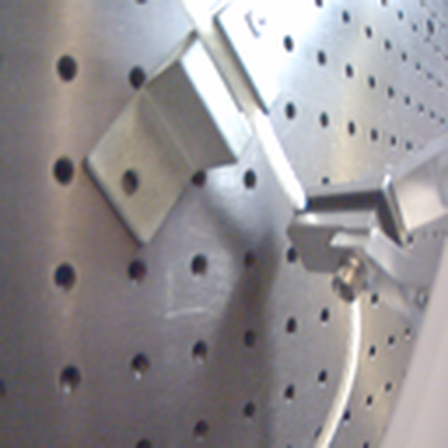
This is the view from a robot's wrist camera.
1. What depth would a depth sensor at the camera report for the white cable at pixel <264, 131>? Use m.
0.129 meters
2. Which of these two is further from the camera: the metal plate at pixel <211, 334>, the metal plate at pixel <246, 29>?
the metal plate at pixel <211, 334>
